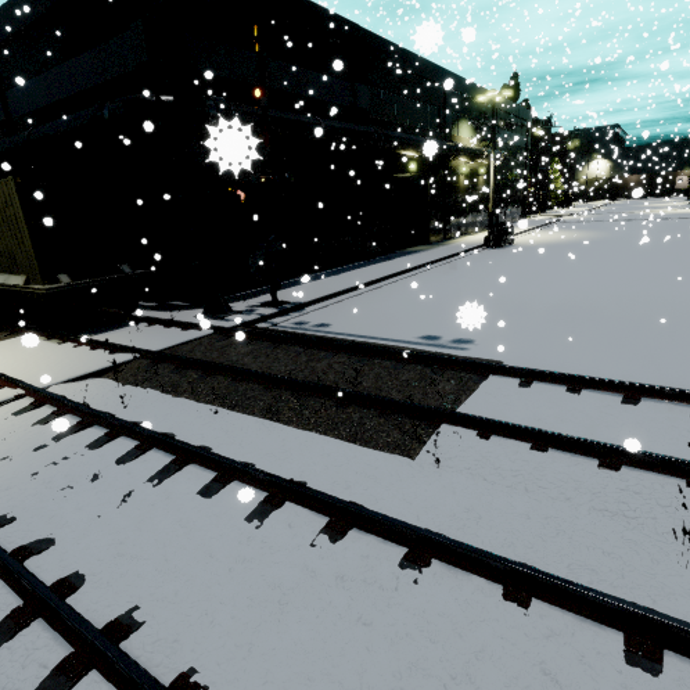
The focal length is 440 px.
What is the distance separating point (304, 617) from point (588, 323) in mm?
10195

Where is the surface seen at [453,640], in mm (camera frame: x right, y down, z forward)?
(780, 2118, 3113)

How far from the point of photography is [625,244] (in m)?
25.1

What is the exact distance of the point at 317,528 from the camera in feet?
14.2

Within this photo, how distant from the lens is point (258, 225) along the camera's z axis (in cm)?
1785

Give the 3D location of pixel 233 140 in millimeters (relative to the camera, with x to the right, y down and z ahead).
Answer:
(-334, -612, 1351)

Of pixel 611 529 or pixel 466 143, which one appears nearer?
pixel 611 529

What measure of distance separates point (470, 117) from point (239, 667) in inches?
1510

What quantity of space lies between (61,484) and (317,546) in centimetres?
351

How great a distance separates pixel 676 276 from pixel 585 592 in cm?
1656

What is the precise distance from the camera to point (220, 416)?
7.14m

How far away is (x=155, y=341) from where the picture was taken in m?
11.2

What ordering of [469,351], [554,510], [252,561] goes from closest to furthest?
[252,561]
[554,510]
[469,351]

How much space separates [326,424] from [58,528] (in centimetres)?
346

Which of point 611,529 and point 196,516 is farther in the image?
point 196,516

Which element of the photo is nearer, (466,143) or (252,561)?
(252,561)

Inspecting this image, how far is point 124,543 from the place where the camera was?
435cm

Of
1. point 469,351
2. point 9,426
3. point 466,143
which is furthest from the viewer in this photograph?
point 466,143

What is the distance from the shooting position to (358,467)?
17.5ft

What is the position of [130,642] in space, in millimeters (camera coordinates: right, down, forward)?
(-1590, 2217, 3284)

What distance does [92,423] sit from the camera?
22.8ft

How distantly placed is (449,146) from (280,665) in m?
30.1

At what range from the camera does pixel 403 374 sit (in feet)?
27.1
